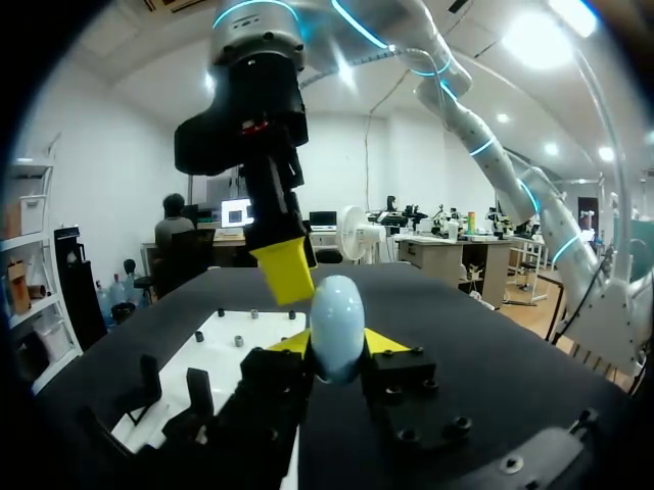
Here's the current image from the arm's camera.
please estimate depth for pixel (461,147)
270.0 centimeters
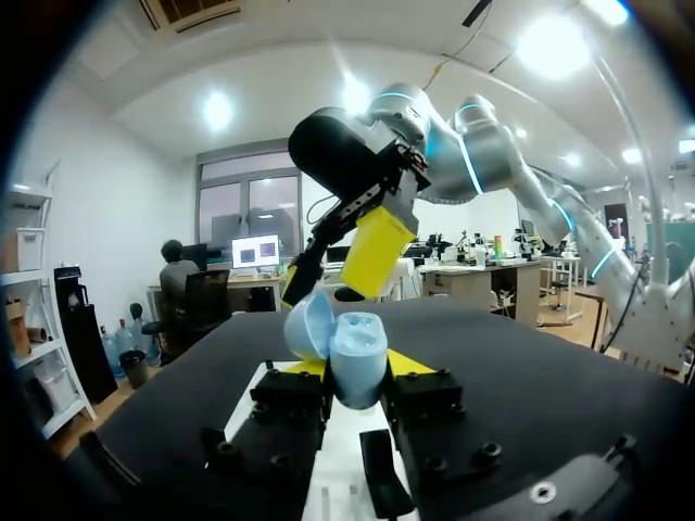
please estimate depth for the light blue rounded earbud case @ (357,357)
10.1 centimeters
